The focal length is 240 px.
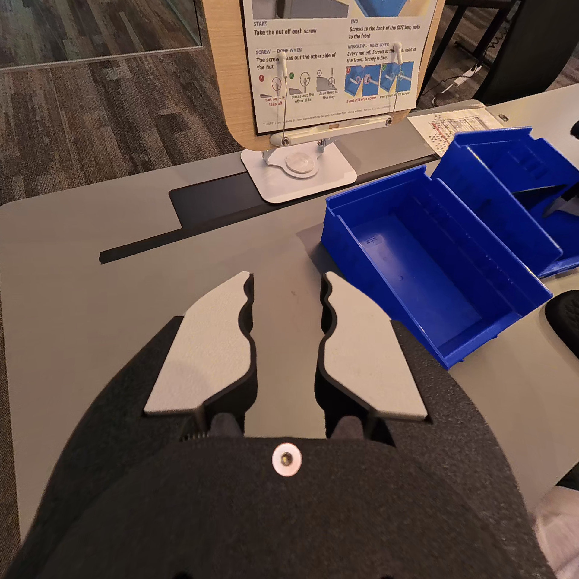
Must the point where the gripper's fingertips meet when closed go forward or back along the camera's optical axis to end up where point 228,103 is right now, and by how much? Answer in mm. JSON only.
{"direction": "forward", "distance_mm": 168}

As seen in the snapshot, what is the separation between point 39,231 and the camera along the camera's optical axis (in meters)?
0.404

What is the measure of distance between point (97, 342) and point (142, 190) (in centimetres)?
28.8

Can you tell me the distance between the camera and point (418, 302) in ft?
1.402

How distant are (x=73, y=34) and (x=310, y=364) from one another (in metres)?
3.243

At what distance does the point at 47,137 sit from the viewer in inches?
57.62

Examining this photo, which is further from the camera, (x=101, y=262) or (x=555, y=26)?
(x=555, y=26)

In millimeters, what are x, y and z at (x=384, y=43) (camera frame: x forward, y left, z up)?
(343, -135, 347)

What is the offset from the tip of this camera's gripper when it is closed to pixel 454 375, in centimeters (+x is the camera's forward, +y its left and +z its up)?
(23.8, -26.0, -14.3)

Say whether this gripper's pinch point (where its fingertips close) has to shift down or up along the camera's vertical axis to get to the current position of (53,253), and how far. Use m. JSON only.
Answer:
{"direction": "up", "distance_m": 0.051}

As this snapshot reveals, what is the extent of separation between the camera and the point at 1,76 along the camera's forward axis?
1.666 meters

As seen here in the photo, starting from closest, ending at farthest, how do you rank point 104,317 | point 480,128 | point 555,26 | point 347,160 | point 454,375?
point 104,317 → point 454,375 → point 347,160 → point 480,128 → point 555,26

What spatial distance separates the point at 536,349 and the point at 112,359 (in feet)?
2.203

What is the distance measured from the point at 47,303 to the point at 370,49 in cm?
59.0

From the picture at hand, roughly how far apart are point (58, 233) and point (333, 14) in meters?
0.515

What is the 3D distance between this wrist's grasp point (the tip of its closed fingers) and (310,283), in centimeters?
27.8

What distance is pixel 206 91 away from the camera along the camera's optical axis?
71.65 inches

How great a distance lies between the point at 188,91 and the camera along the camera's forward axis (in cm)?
179.8

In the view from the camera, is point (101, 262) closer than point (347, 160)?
Yes

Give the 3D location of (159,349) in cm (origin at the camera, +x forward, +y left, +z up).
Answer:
(7.9, 4.2, -1.9)

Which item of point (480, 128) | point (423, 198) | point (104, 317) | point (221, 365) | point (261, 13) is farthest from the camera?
point (480, 128)

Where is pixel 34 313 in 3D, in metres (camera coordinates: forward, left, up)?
(0.349, 0.367, -0.034)

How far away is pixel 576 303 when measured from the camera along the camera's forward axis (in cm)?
44.1

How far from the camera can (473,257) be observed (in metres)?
0.408

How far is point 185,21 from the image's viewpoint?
224.8 centimetres

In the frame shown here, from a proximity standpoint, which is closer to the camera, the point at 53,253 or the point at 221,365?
the point at 221,365

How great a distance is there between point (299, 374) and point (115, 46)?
2.991m
